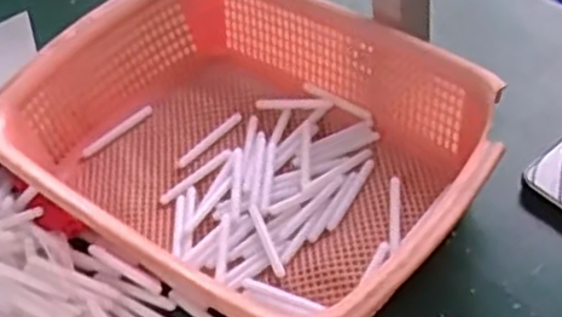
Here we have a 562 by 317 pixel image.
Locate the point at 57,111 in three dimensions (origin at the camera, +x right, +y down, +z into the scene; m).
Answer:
(-0.150, -0.032, 0.552)

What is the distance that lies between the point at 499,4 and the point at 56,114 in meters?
0.349

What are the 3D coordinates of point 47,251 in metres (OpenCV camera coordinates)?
(-0.142, 0.056, 0.504)

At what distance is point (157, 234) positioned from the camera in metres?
0.520

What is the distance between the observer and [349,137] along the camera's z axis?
21.45 inches

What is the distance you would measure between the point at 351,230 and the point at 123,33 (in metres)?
0.219

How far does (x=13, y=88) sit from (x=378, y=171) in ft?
0.787

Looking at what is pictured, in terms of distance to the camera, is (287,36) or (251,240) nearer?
(251,240)

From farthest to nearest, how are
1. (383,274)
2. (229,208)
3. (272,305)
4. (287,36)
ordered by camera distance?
1. (287,36)
2. (229,208)
3. (272,305)
4. (383,274)

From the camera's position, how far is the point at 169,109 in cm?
59.0

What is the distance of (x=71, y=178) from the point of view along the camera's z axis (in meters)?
0.554

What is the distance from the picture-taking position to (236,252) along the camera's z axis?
498 mm

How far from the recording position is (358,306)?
38.8 centimetres

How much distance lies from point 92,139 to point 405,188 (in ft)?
0.741

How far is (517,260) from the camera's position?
0.474 m

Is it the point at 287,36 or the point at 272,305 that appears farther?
the point at 287,36

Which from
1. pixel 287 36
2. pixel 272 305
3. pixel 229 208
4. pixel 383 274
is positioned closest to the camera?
pixel 383 274

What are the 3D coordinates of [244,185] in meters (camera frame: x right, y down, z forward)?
(-0.023, 0.018, 0.527)

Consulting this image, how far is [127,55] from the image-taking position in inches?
22.97

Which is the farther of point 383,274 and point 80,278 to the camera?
point 80,278

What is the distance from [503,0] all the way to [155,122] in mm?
291

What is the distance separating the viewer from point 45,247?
19.89 inches

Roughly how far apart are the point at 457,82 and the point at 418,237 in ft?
0.419
